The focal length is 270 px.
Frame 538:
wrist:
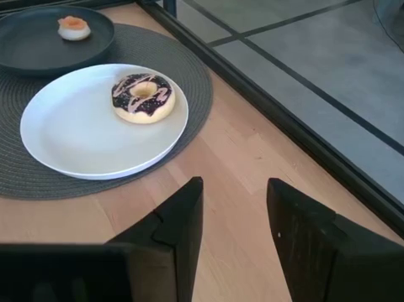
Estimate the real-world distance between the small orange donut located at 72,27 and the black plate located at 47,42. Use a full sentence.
From the small orange donut located at 72,27 to the black plate located at 47,42 it is 4.9 centimeters.
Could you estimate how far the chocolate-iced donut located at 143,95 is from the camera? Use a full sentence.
From where the picture was taken, the chocolate-iced donut located at 143,95 is about 35.5 centimeters away.
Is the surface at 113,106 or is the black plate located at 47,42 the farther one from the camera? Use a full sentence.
Between the black plate located at 47,42 and the surface at 113,106, the one that lies farther from the camera is the black plate located at 47,42.
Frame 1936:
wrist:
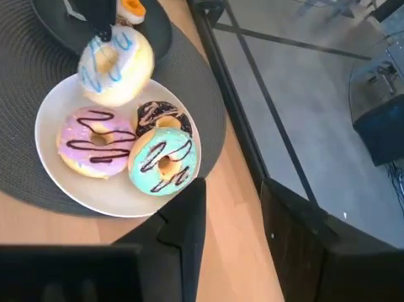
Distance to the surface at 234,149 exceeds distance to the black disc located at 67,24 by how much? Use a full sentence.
The depth of the surface at 234,149 exceeds that of the black disc located at 67,24 by 7.3 centimeters.
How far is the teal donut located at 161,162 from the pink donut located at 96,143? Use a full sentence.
The distance separating the teal donut located at 161,162 and the pink donut located at 96,143 is roughly 7.4 centimeters.
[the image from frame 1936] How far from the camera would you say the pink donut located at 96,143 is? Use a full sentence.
The pink donut located at 96,143 appears at a camera distance of 30.2 centimeters.
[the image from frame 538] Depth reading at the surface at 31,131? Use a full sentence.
The scene depth at the surface at 31,131 is 32.1 centimeters.
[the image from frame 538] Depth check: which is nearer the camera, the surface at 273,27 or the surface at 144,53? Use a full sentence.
Out of the surface at 273,27 and the surface at 144,53, closest to the camera is the surface at 144,53.
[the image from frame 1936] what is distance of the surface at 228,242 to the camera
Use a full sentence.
Along the camera's viewing axis, the surface at 228,242 is 37.0 centimeters out.
